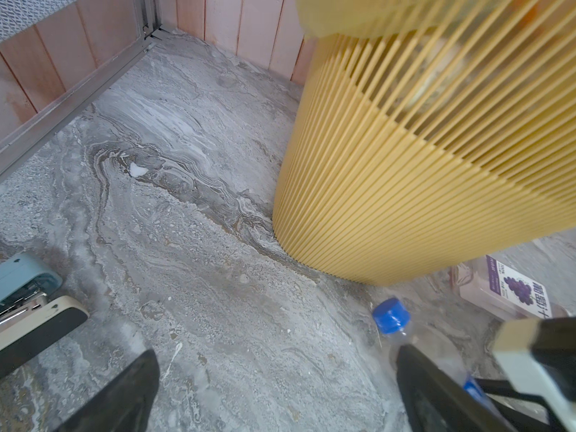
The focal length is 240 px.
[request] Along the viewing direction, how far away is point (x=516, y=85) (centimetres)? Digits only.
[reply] 9.8
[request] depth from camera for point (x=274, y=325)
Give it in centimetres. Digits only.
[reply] 25.4
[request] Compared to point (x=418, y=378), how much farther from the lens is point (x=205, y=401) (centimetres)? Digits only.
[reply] 12.5
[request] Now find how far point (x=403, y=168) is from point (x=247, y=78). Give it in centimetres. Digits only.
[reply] 38.7
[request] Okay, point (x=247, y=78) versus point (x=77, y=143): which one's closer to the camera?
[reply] point (x=77, y=143)
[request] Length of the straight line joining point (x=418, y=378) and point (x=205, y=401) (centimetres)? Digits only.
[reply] 19.9
